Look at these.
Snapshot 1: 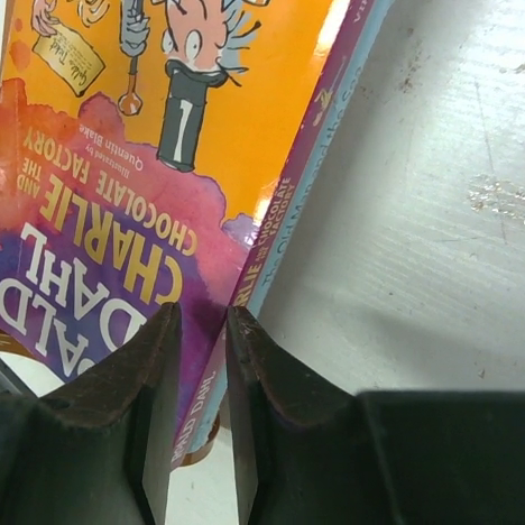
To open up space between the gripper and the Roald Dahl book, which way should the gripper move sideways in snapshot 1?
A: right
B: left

A: right

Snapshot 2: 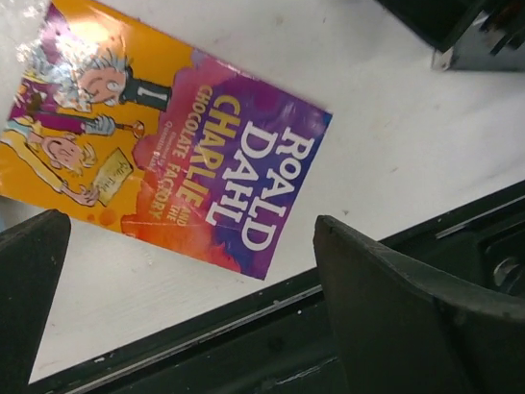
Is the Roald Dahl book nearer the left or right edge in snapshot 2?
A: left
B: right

A: left

